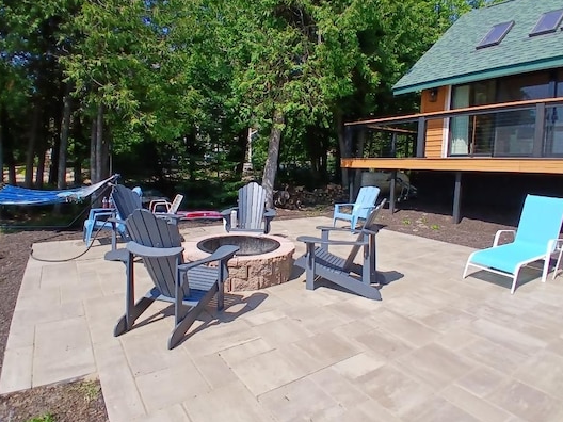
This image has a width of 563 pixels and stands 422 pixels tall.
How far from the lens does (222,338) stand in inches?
117

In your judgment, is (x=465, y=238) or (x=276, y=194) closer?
(x=465, y=238)

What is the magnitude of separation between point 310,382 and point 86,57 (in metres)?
8.00

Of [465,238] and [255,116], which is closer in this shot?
[465,238]

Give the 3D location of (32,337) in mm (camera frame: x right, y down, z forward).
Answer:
(-1981, 1002, 2987)

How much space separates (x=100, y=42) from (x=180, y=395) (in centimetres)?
767

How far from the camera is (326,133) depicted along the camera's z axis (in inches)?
594

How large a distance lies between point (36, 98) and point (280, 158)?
8.73 metres

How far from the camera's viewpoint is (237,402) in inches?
87.4

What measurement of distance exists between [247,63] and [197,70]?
7.42ft

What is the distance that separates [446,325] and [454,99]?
791 cm

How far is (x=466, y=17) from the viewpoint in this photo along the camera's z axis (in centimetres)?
1128

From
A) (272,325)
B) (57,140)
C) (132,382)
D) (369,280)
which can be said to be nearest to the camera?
(132,382)

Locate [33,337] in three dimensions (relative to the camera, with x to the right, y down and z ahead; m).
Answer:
(-1.97, 1.00, 2.99)

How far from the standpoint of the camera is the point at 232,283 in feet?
13.1

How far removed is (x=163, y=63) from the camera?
8.51 m

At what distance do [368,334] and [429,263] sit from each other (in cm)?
257

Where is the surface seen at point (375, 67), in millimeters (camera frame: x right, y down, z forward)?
(2768, -4216, 10727)

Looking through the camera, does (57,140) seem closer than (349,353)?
No

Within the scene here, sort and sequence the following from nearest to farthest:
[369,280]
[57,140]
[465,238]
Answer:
1. [369,280]
2. [465,238]
3. [57,140]

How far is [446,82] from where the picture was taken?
8845mm

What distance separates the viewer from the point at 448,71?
8.90 metres

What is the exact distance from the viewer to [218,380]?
2.42 meters
